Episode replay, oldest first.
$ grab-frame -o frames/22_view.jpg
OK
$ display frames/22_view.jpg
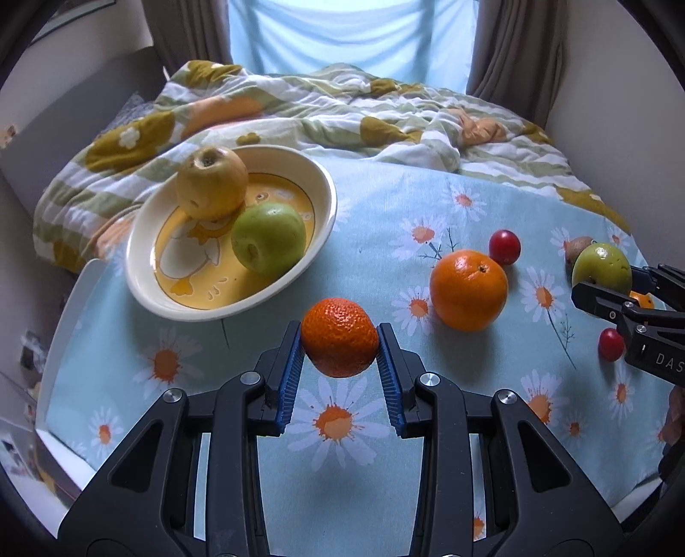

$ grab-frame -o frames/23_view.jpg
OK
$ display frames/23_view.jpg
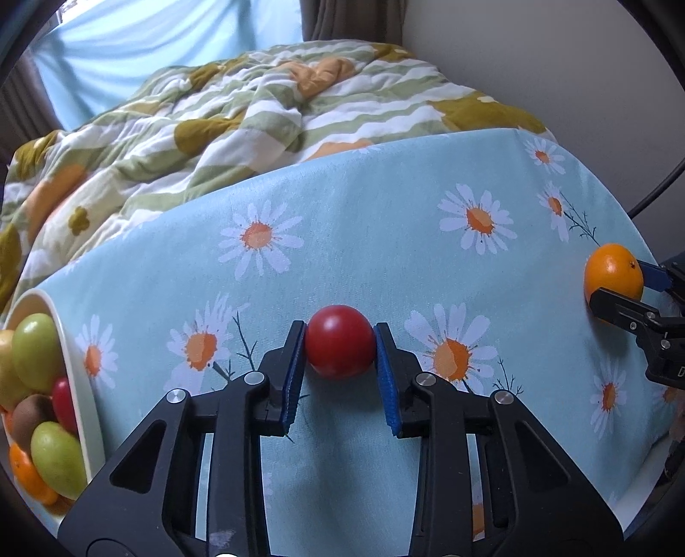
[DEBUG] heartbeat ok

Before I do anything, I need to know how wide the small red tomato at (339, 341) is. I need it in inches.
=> 1.2in
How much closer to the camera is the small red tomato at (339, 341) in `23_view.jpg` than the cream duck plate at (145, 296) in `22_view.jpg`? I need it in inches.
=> 2.1in
